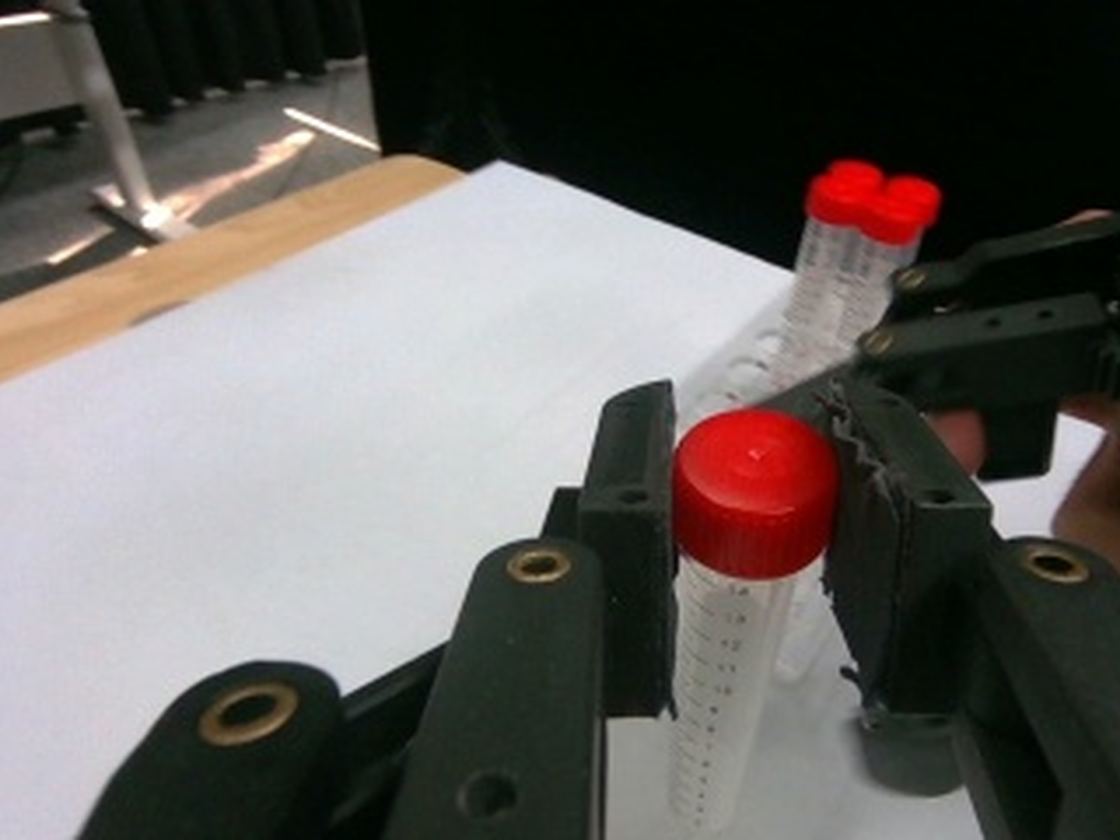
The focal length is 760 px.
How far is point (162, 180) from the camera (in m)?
1.701
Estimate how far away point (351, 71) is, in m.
2.325
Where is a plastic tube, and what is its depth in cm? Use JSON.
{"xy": [726, 582], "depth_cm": 9.4}
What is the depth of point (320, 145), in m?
1.923
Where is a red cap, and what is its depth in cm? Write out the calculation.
Pixel: (743, 516)
Edges: (754, 411), (754, 579)
Apparent span = 579 - 411 = 168 px
Physical span: about 2.0 cm
Depth = focal length * physical span / apparent span = 760 * 2.0 / 168 = 9.0 cm
